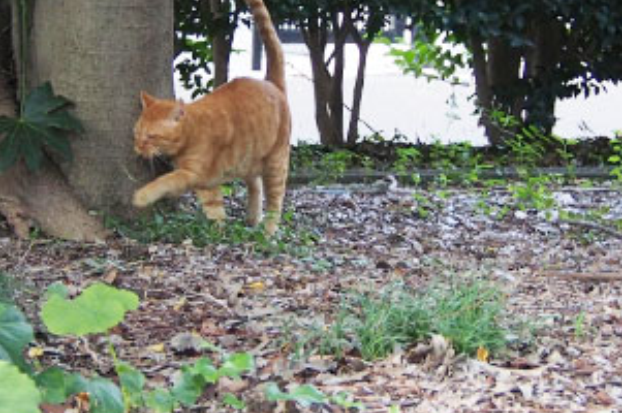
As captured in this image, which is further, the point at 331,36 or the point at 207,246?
the point at 331,36

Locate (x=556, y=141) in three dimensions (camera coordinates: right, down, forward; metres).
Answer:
(1.56, -0.42, 8.45)

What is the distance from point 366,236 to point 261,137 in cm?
59

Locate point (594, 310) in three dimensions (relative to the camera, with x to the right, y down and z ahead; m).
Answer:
(0.84, 0.31, 3.99)

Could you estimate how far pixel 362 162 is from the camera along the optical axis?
801 centimetres

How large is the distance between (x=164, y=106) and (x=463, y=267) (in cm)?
121

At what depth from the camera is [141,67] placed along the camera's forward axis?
4787 millimetres

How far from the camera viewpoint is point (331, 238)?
5244 millimetres

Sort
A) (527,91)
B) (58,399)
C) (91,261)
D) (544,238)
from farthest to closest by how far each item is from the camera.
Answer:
(527,91), (544,238), (91,261), (58,399)

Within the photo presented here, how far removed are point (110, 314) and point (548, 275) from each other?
7.61ft

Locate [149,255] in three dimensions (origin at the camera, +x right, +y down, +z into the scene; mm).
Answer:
(-554, 167, 4510)

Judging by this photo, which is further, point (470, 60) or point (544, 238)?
point (470, 60)

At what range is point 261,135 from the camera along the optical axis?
529 cm

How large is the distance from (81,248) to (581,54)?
5.50 m

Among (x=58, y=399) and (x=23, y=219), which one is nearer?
(x=58, y=399)

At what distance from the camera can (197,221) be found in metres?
5.02

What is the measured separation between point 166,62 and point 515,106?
14.8ft

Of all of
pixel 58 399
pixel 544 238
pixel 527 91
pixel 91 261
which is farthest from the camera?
pixel 527 91

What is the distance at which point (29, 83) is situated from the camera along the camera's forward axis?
4.84m

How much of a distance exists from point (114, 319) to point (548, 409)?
3.51ft

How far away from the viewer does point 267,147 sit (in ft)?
17.6

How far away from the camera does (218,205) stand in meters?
5.19

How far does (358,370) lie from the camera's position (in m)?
3.27
